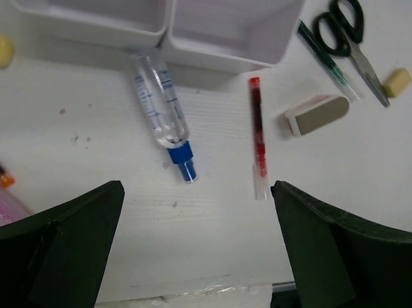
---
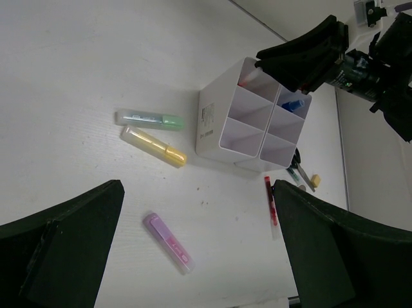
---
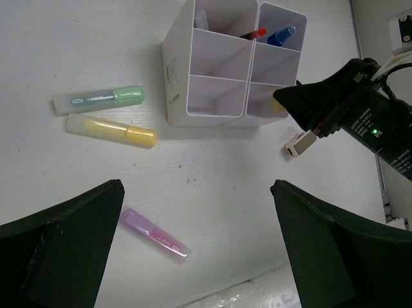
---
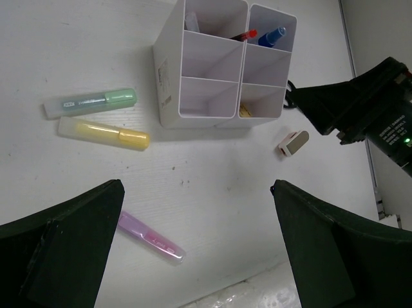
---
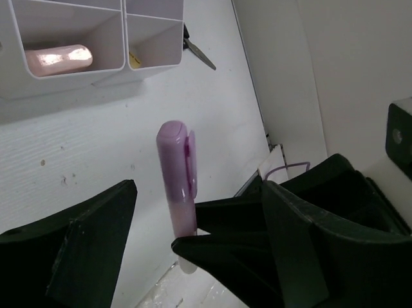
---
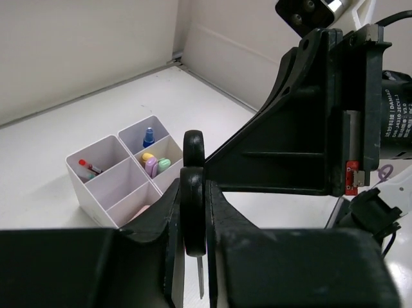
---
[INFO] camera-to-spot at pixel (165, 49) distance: 88.1 centimeters
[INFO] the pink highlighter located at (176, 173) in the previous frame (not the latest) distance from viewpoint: 13.0 centimeters
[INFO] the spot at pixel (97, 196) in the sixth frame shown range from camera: 43.6 centimeters
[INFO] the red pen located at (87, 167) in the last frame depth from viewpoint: 41.4 centimeters
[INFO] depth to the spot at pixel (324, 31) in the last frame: 14.6 centimeters
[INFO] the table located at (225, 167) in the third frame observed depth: 43.5 centimeters
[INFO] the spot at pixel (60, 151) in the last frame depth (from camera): 56.2 centimeters
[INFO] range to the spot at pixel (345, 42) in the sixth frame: 14.5 centimeters
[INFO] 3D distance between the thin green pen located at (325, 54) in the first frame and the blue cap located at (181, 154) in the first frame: 20.1 centimeters
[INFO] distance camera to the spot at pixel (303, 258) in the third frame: 10.6 centimeters
